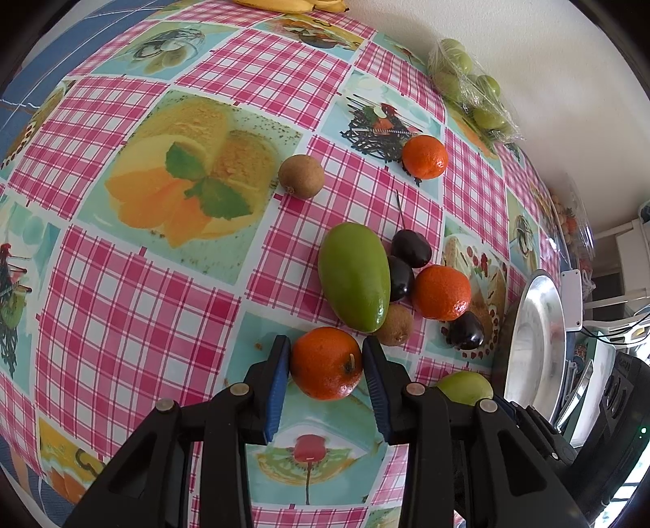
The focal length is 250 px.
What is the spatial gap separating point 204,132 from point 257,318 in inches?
4.88

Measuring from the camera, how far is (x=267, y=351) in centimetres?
12.5

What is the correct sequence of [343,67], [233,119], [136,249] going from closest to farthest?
[136,249], [233,119], [343,67]

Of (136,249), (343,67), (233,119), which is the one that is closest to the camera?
(136,249)

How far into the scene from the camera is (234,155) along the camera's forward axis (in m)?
0.134

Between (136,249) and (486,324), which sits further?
(486,324)

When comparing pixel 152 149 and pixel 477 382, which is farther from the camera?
pixel 477 382

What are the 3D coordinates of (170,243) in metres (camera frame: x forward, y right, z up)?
(0.114, -0.082, 0.019)

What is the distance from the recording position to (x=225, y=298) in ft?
0.398

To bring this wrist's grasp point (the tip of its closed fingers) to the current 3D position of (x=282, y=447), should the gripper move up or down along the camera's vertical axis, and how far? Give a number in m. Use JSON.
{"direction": "down", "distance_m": 0.061}

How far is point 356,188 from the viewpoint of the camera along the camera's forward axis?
163mm

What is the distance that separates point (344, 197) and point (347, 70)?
0.159m

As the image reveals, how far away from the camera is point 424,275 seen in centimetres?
14.5

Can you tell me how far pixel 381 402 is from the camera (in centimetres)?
7.9

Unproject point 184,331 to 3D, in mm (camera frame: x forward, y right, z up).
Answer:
(110, -71, -27)

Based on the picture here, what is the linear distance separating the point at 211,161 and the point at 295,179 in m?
0.056

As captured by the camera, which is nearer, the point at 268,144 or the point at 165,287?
the point at 165,287

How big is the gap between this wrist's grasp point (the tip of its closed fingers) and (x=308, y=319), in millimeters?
16

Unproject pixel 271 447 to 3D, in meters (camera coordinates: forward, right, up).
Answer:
(0.114, -0.029, -0.094)

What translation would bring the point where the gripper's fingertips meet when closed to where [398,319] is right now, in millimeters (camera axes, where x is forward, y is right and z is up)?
(2, 41, 12)

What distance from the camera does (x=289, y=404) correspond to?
0.123 meters

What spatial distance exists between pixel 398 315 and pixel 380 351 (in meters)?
0.038

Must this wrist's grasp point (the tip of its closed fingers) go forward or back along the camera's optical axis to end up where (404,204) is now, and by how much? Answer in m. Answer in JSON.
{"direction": "forward", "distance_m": 0.046}

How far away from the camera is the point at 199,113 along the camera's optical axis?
0.128 meters

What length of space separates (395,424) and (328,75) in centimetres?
26.0

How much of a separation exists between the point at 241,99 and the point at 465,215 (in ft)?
0.723

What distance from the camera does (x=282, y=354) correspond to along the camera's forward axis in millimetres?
101
